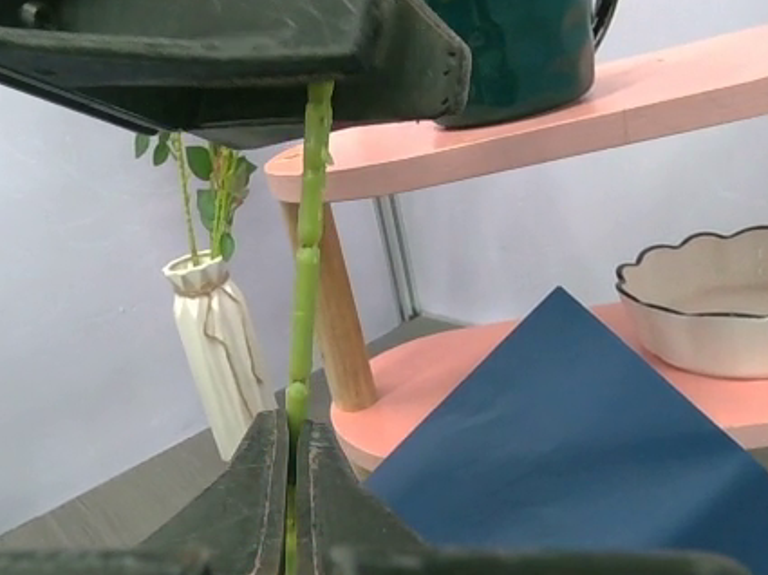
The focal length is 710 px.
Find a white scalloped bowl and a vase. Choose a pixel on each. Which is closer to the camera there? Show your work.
White scalloped bowl: at (759, 324), depth ≈ 35.7 cm
Vase: at (217, 331), depth ≈ 74.2 cm
Compare the depths: 35.7 < 74.2
Answer: white scalloped bowl
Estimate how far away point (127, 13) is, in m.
0.134
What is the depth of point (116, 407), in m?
0.925
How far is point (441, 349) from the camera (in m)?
0.515
